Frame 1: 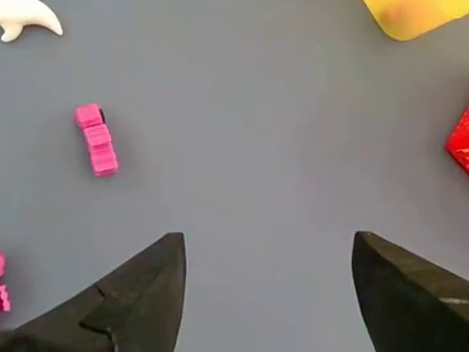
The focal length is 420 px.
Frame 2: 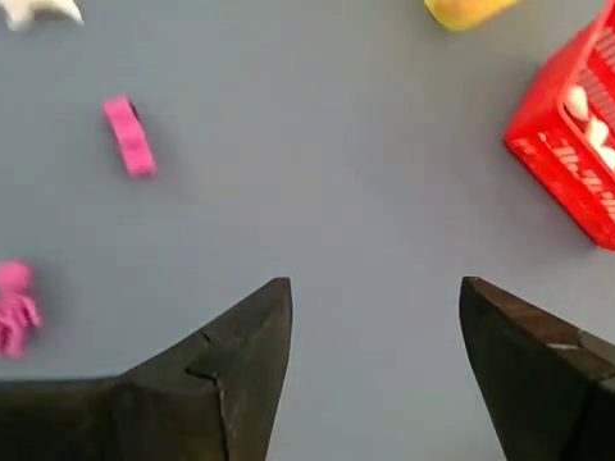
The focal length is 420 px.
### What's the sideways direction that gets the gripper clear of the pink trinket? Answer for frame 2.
right

